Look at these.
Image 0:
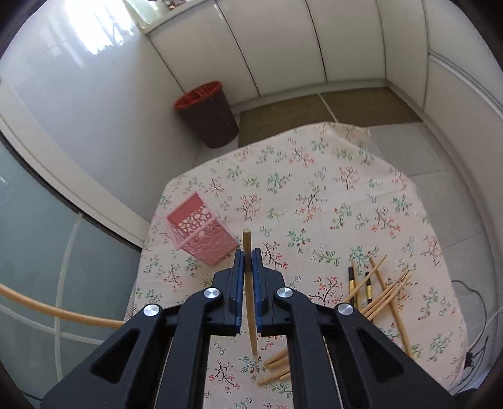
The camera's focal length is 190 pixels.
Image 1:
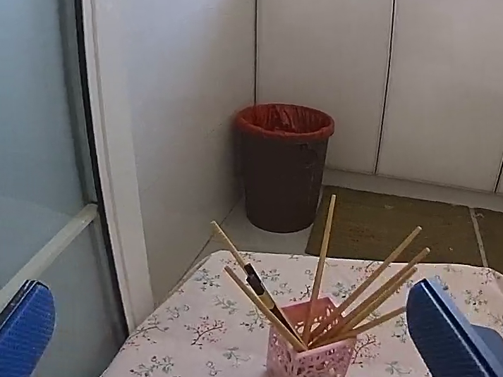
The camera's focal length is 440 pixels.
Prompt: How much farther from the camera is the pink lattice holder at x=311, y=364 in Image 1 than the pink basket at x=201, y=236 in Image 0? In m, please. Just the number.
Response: 0.124

